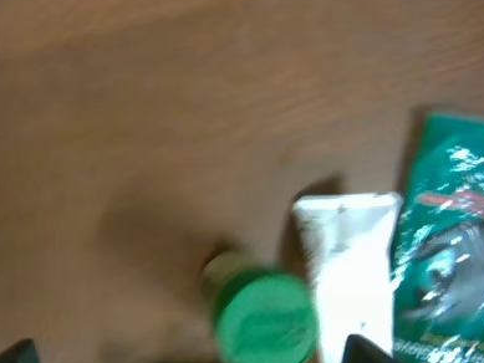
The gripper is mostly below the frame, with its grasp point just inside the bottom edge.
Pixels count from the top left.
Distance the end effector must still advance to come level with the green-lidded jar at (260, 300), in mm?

Approximately 128 mm.

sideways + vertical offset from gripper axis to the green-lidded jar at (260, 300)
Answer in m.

0.041 m to the right, then 0.083 m down.

